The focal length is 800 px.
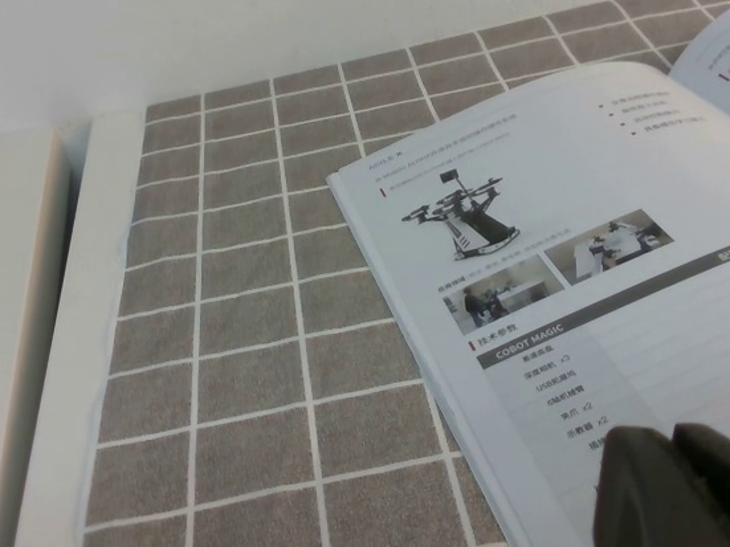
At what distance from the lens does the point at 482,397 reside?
0.314m

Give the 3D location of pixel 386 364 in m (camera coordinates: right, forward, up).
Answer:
(0.009, 0.342, -0.039)

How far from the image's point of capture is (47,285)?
0.442 m

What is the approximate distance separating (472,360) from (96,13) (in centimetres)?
34.6

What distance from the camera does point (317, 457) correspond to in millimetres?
310

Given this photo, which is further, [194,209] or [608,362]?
[194,209]

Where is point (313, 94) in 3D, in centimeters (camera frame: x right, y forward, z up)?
(-3.5, 54.2, 12.1)

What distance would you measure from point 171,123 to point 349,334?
0.255 m

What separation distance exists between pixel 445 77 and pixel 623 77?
11.6 centimetres

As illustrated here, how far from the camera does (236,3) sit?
0.527 meters

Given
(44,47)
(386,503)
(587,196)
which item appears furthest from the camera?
(44,47)

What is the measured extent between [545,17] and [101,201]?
1.087 ft

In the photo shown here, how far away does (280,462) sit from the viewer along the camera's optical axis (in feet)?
1.020

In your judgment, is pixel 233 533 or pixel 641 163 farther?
pixel 641 163

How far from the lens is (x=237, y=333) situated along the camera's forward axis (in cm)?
37.2

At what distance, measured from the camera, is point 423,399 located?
1.065 ft

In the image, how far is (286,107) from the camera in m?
0.533

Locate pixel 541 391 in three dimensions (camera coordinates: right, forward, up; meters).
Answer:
(0.068, 0.310, -0.045)

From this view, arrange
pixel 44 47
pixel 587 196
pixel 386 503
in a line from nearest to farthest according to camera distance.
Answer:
pixel 386 503
pixel 587 196
pixel 44 47

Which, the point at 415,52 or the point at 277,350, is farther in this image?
the point at 415,52

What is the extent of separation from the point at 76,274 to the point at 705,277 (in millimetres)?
308

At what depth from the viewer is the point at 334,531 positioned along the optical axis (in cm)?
28.5

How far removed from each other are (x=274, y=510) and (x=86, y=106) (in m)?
0.365
